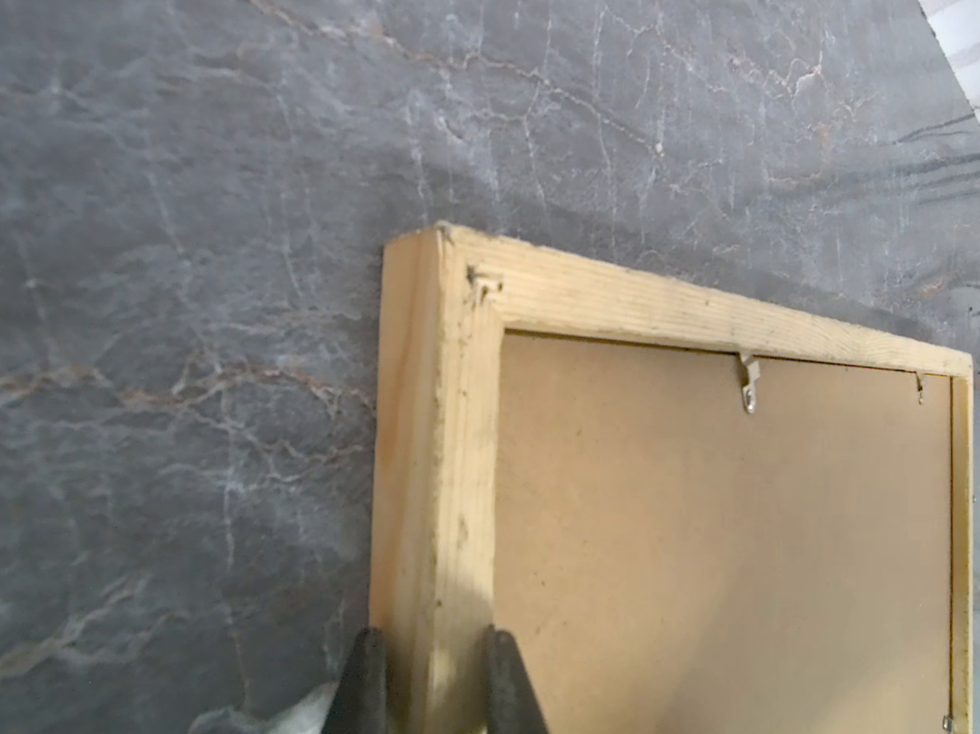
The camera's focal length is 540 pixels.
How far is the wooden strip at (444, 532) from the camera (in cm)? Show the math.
Actual size ≈ 2.2 cm
Opposite edges: (373, 530), (493, 534)
Size in pixels = √((493 − 373)² + (534 − 530)²) = 120 px
Depth = focal length × actual size / size in pixels = 540 × 2.2 / 120 = 9.9 cm
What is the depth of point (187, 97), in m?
0.085
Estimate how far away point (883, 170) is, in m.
0.304
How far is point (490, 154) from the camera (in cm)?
12.4
